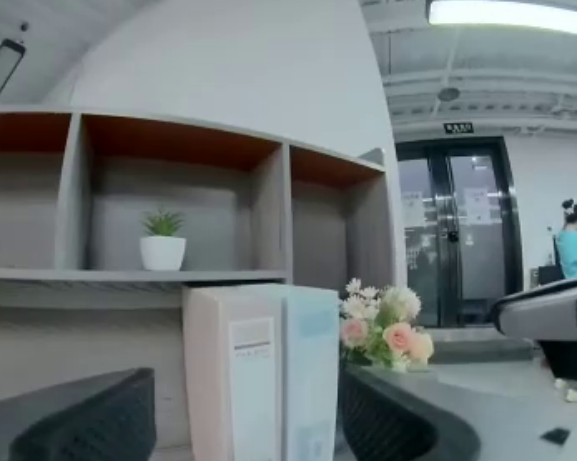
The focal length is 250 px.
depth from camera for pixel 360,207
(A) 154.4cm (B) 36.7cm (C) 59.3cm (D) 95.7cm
(C)
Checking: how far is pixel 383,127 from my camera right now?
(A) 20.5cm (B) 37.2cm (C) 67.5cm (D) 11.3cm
(C)
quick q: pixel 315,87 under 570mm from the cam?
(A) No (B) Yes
(A)
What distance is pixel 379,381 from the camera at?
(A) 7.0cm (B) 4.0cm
(A)
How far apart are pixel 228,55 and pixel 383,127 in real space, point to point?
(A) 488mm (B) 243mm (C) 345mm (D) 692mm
(D)
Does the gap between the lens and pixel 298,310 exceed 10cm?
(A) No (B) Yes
(B)
